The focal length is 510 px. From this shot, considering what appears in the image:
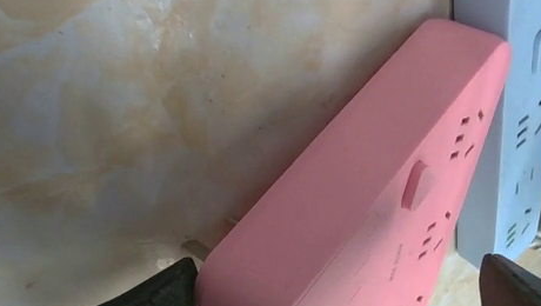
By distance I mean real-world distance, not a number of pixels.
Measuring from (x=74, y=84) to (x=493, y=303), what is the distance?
0.387ft

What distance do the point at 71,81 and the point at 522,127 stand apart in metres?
0.175

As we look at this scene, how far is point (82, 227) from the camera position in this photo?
0.142 m

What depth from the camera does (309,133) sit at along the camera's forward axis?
0.177m

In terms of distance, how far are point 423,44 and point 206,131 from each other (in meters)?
0.080

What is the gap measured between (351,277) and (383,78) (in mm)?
66

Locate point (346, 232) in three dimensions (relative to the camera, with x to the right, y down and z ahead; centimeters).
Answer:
(2.0, 2.1, 13.3)

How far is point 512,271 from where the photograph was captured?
120mm

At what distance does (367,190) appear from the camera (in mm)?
140

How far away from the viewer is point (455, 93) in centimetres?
15.7

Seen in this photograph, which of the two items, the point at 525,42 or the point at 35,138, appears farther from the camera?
the point at 525,42

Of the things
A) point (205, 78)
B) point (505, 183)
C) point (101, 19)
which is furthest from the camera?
point (505, 183)

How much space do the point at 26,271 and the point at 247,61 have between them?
8.1 centimetres

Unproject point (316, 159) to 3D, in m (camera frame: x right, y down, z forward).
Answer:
(0.014, 0.002, 0.149)

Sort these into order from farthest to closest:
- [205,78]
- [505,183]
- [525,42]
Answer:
[505,183] > [525,42] > [205,78]

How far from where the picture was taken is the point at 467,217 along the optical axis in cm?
25.0

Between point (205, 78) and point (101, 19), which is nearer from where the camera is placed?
point (101, 19)

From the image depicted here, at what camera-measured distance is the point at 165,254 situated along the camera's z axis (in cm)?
16.1

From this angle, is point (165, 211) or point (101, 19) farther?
point (165, 211)

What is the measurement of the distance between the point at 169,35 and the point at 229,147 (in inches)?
1.53

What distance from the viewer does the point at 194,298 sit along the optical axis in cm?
13.9

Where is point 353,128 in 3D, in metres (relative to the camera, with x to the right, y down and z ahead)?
(0.026, -0.007, 0.155)

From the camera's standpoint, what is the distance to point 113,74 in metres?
0.131
